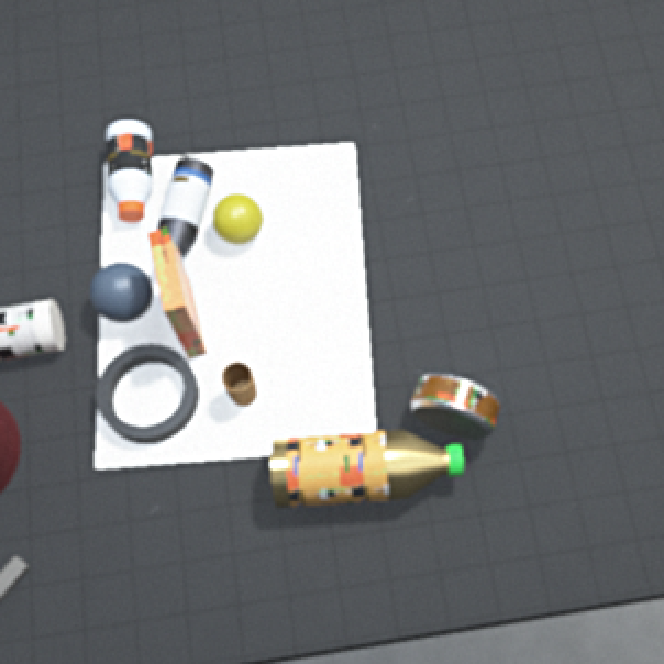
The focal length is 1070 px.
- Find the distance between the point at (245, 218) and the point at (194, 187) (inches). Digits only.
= 2.9
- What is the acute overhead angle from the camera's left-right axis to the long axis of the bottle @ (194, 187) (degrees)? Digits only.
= 79
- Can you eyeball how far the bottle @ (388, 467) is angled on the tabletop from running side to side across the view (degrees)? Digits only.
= 2
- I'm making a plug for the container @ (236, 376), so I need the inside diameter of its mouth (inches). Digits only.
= 1.2
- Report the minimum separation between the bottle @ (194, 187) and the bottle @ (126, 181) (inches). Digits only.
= 0.7
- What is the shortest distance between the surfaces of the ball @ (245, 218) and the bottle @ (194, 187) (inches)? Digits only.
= 0.5
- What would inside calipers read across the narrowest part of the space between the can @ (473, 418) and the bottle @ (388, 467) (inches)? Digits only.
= 0.7
